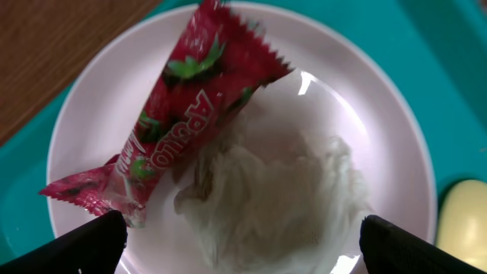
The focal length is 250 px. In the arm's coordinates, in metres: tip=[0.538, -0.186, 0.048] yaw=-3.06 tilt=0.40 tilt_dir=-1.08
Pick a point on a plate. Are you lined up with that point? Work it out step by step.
Plate: at (338, 98)
Where the gripper would land: (252, 197)
Offset right in the picture ~ 0.040 m
Offset up in the picture ~ 0.051 m
Picture right, in the arm's axes = (cos(yaw), sin(yaw)) = (cos(-3.06), sin(-3.06)) = (-0.997, -0.082)
Picture up, in the arm's axes = (-sin(yaw), cos(yaw)) = (0.082, -0.997)
Move = offset right * picture right + offset up * picture up = 0.040 * (-0.997, -0.082) + 0.051 * (0.082, -0.997) = (-0.036, -0.054) m
New position = tip + move = (0.538, -0.186) + (-0.036, -0.054) = (0.502, -0.240) m
Distance to move = sqrt((-0.036)**2 + (-0.054)**2) = 0.065 m
Lined up (within 0.02 m)? 0.065 >= 0.02, so no
